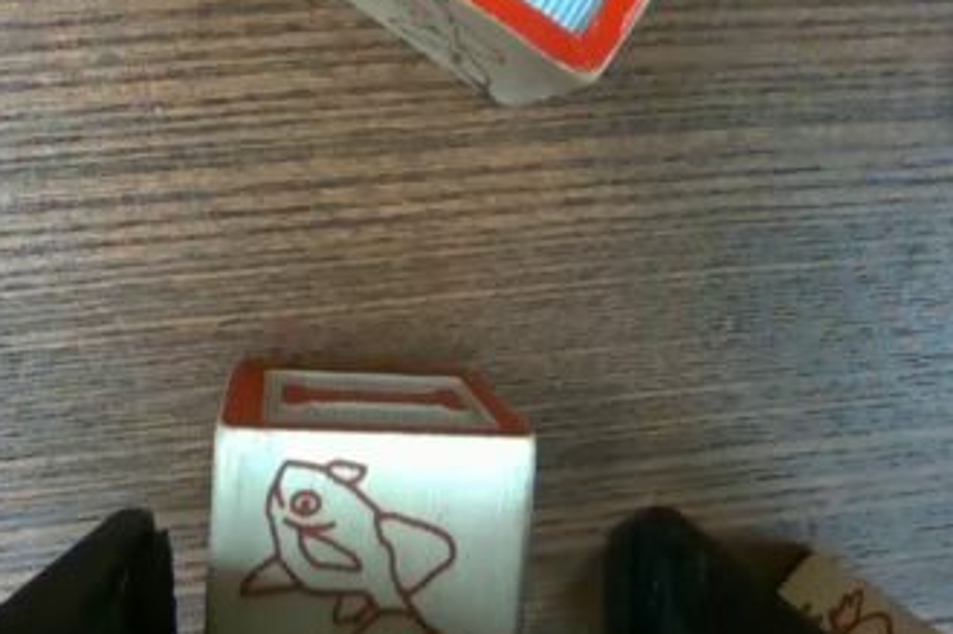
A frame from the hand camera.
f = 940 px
Q: Need depth of the small wooden cube seen at column 375, row 464 from the camera.
A: 8.6 cm.
Q: Relative to the gripper, how far over to the left or right is the small wooden cube seen at column 375, row 464?
A: 0.2 cm to the left.
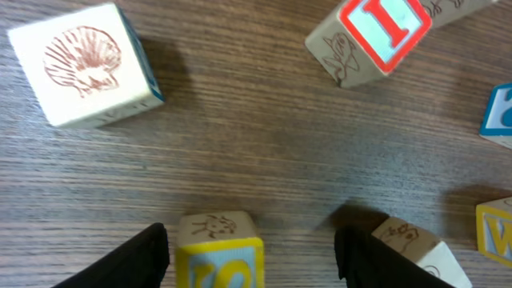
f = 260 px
Q: Need depth of the small wooden cube seen at column 219, row 245 from the camera.
A: 8.7 cm.
Q: Relative to the gripper, how far over to the left or right is the small wooden cube seen at column 219, row 245?
A: 1.1 cm to the left.
